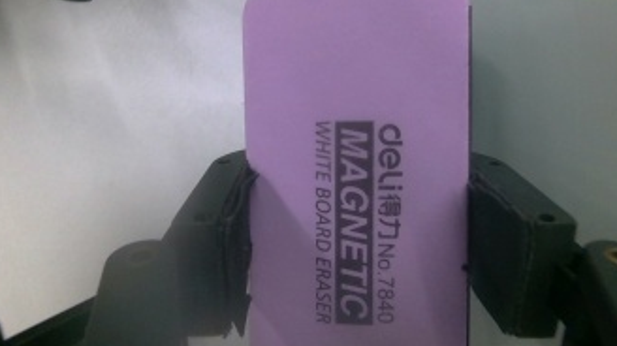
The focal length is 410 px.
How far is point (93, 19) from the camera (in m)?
0.24
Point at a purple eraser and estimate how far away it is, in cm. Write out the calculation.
Pixel: (358, 38)
Edge pixels: (260, 176), (467, 176)
Size in the image = 467 − 260 = 207 px
Real size ≈ 4.1 cm
Distance from the camera = focal length × real size ÷ size in the image = 410 × 4.1 ÷ 207 = 8.1 cm
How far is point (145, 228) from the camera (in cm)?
17.9
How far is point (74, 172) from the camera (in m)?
0.19
